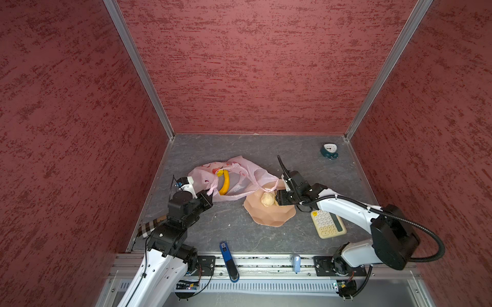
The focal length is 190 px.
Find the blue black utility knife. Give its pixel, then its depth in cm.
(233, 274), 69.4 cm
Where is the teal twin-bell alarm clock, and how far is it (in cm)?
(329, 151), 110.1 cm
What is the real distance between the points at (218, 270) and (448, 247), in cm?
83.2
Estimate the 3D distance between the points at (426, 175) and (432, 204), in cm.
11.0
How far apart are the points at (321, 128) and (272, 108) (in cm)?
37.5
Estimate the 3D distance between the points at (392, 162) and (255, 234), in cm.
73.8
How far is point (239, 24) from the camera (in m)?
0.771
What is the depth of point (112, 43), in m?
0.744
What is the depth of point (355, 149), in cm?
121.2
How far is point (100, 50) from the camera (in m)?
0.685
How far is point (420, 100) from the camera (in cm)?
74.7
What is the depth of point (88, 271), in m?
0.638
